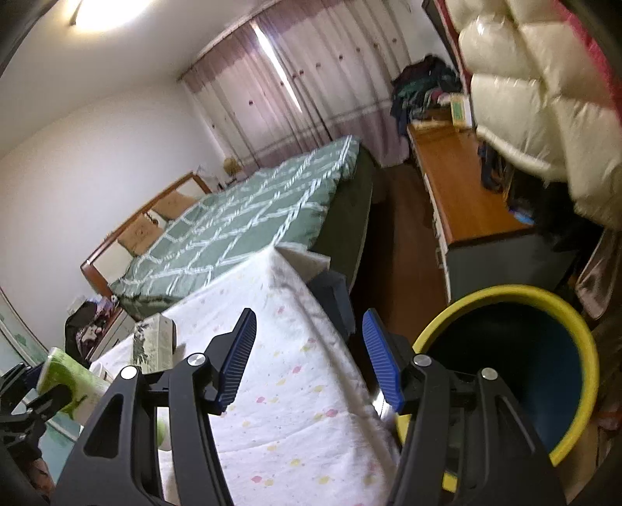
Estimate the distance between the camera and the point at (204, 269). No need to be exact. 1.1 metres.
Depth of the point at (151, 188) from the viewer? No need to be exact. 2.3 metres.
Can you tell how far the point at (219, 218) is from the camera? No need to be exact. 1.7 metres.
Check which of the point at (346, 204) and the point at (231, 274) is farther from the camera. The point at (346, 204).
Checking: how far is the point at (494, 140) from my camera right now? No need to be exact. 0.3 metres.
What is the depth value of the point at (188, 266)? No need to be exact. 1.2 metres.
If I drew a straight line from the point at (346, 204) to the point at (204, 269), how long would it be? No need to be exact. 0.8 metres.
